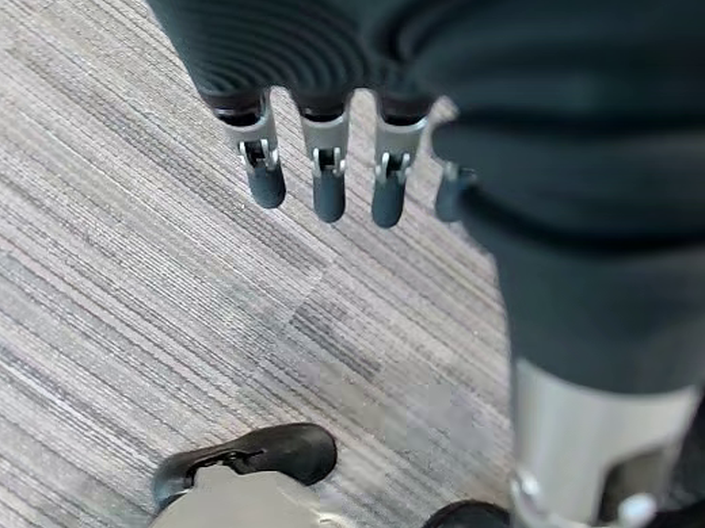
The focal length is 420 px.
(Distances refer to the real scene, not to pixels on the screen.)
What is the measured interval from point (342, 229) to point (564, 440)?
0.445 meters

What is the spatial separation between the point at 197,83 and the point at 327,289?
1.266 feet

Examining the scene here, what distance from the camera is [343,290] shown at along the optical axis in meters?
0.494

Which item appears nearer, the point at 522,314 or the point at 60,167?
the point at 522,314

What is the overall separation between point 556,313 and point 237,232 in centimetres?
46.7

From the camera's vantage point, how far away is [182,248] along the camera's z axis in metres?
0.489

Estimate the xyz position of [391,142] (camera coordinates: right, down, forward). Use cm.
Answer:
(1.4, -4.2, 14.7)

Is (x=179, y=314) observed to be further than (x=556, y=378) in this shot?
Yes

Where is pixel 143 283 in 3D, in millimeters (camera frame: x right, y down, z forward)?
(-222, 22, 480)

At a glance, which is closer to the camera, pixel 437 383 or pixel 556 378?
pixel 556 378

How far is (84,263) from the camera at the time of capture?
0.479 m

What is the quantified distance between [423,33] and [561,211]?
0.032 metres

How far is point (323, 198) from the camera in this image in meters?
0.197

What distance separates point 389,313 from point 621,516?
1.361 feet

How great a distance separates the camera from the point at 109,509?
43.9 cm

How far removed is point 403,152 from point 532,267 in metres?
0.100

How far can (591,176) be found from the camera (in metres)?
0.050

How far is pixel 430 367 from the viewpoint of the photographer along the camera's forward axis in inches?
19.10

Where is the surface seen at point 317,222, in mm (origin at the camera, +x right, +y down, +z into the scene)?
(-40, -48, 506)

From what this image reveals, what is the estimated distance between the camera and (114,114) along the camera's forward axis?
50.7 cm

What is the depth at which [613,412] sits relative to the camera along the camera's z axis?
0.064m
